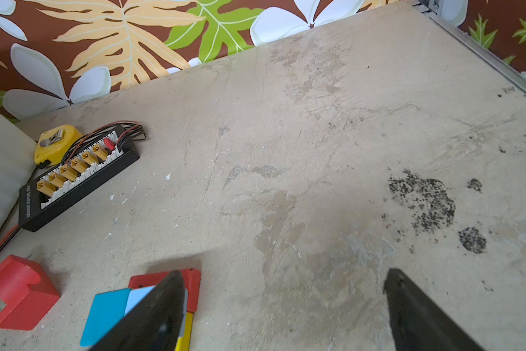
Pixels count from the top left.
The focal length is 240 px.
Suppose a toy car drives from the black connector board at (37, 214) straight to the photo's left side. Does it have to cross the middle of the photo?
Answer: No.
Should a centred tool travel towards or away from the right side of the frame to grab the red arch block at (18, 282)?
Answer: Away from.
